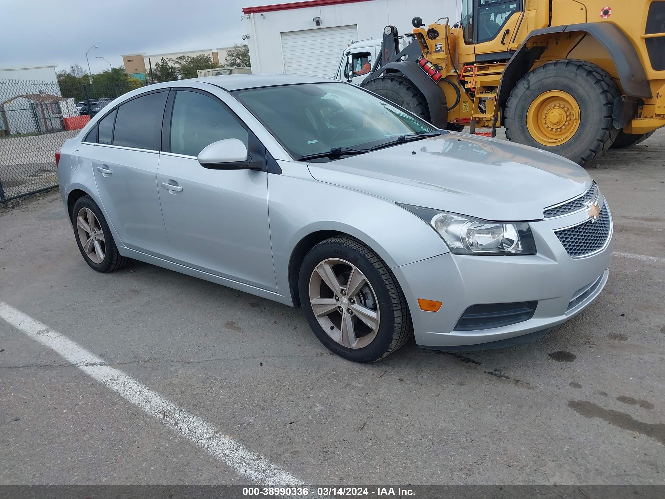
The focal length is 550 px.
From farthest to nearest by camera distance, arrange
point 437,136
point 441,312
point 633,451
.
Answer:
point 437,136 → point 441,312 → point 633,451

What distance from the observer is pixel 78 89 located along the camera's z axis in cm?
2195

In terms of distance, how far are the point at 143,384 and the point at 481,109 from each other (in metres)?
7.56

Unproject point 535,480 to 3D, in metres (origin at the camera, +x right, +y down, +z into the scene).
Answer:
(0.82, 0.93, 2.20)

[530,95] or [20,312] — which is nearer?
[20,312]

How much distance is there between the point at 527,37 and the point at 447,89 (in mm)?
1967

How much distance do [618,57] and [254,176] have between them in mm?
5599

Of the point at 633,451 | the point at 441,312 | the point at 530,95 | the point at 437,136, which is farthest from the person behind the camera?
the point at 530,95

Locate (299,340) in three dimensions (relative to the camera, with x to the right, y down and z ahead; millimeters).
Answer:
(-211, 589, 3523)

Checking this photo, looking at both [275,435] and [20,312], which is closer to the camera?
[275,435]

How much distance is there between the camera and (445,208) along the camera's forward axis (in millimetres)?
2688

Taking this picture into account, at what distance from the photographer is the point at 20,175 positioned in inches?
472

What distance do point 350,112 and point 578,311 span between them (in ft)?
6.89

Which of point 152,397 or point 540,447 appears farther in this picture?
point 152,397

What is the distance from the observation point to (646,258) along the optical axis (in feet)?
14.2

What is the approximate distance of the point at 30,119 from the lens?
1952 centimetres

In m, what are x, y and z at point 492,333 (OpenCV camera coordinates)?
(0.80, 0.42, 2.73)

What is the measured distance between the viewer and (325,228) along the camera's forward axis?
299 cm

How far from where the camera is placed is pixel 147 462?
2.50 meters

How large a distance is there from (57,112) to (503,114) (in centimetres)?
2171

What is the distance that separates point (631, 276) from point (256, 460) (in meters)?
3.06

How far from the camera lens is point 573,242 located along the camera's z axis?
2.79 m

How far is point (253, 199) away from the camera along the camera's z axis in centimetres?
335
